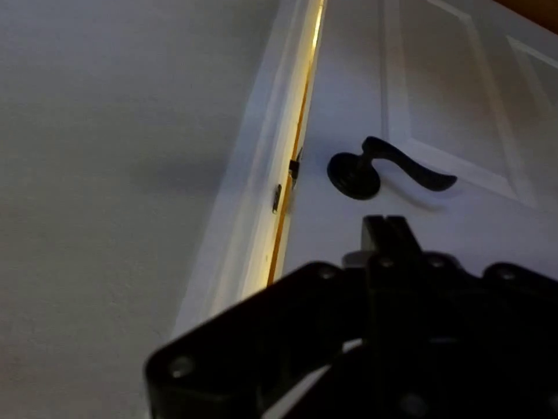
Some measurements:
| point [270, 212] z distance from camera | 48.8 cm |
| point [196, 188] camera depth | 48.8 cm |
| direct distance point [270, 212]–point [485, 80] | 62.6 cm |
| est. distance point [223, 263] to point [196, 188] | 10.2 cm |
